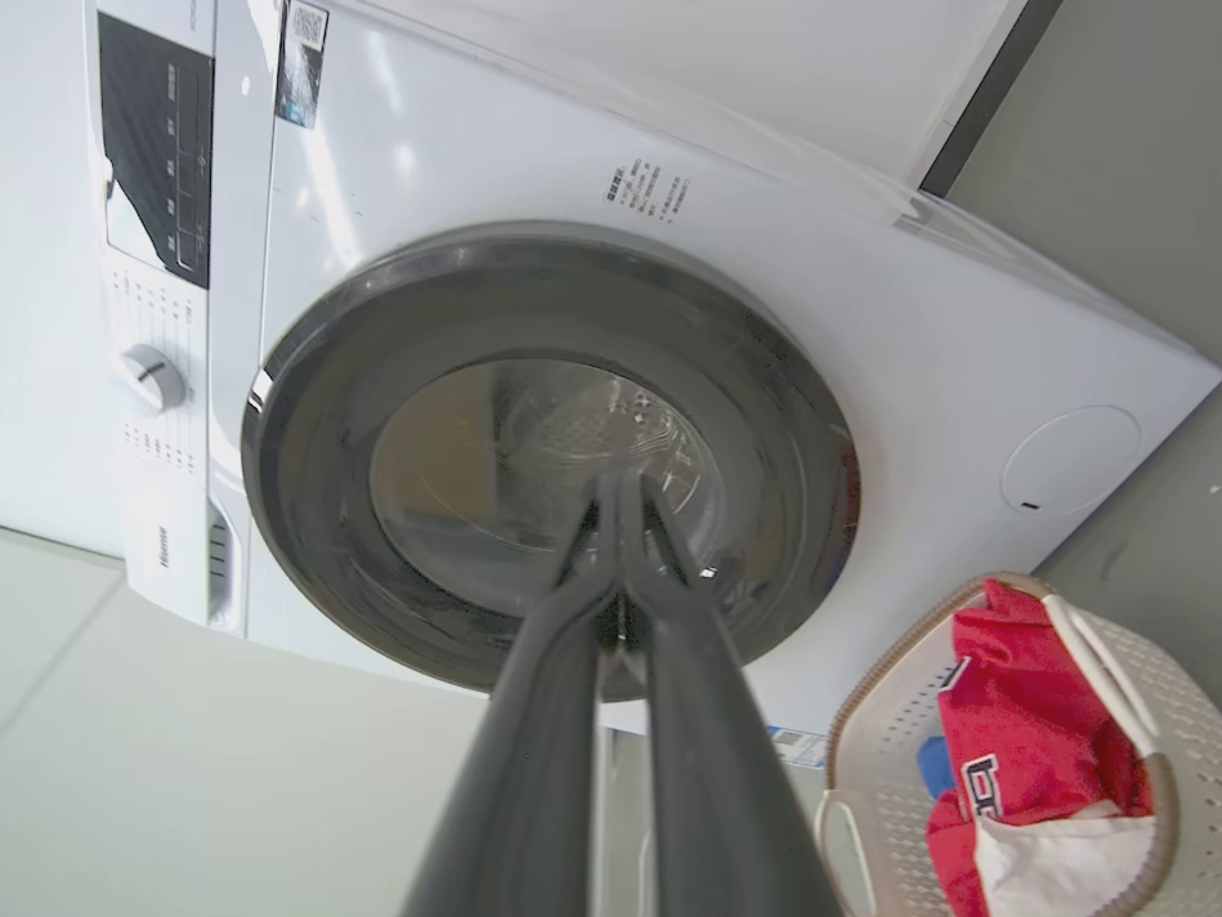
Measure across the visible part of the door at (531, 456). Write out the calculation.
True span: about 44.6 cm
Edges: (249, 489), (843, 420)
Span in the image = sqrt((843 - 249)^2 + (489 - 420)^2) = 598 px
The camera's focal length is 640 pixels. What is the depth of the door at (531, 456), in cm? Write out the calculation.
Depth = focal length * true span / span in the image = 640 * 44.6 / 598 = 47.7 cm
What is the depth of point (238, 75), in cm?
36.2
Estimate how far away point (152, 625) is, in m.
1.098
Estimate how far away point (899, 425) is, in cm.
49.6
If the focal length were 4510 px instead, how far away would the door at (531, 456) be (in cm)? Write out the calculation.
Depth = focal length * true span / span in the image = 4510 * 44.6 / 598 = 336.4 cm
